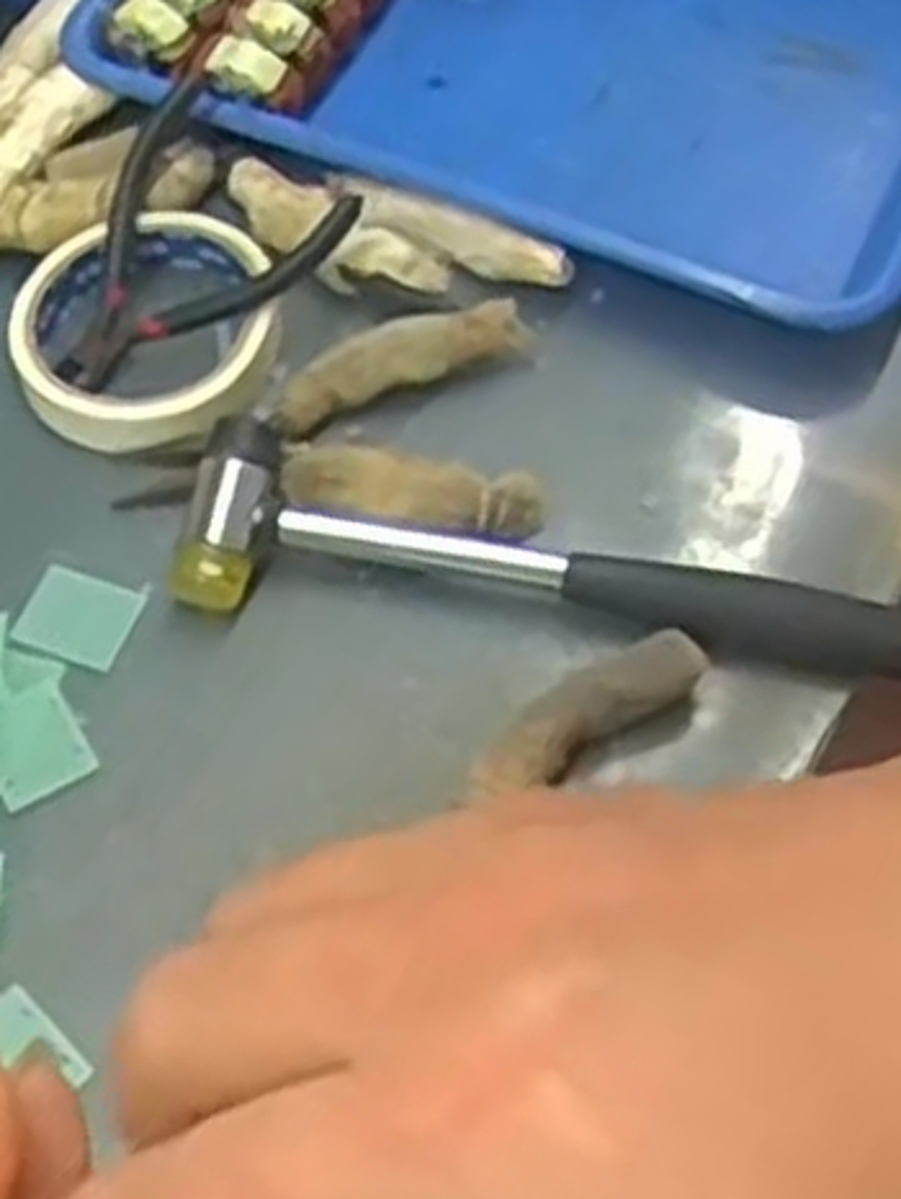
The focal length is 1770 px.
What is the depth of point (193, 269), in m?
0.598
